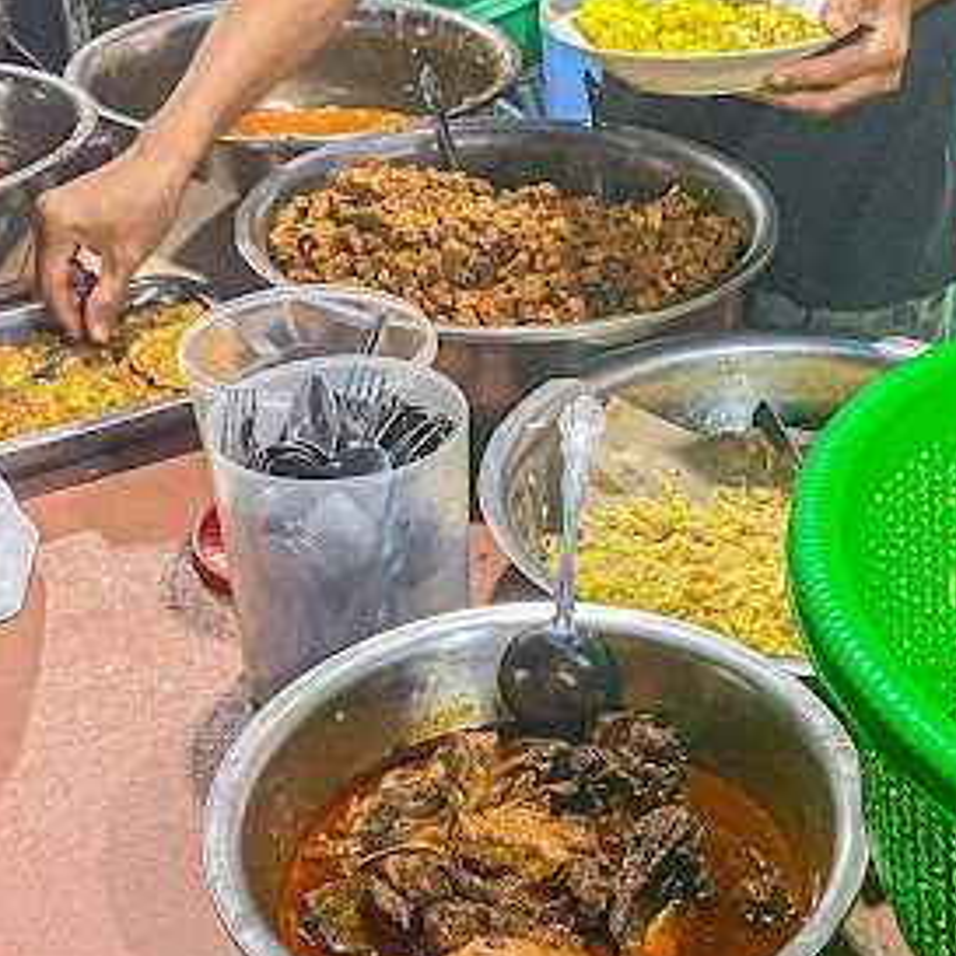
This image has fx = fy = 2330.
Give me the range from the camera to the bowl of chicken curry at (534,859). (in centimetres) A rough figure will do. Approximately 99 centimetres.
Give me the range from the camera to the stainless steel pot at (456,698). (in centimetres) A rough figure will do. Approximately 110 centimetres.
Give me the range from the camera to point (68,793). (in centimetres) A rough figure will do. Approximately 115 centimetres.
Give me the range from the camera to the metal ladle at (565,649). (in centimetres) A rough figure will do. Approximately 108 centimetres.
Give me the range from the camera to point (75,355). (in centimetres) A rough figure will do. Approximately 158 centimetres.
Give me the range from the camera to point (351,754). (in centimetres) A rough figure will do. Approximately 106 centimetres.
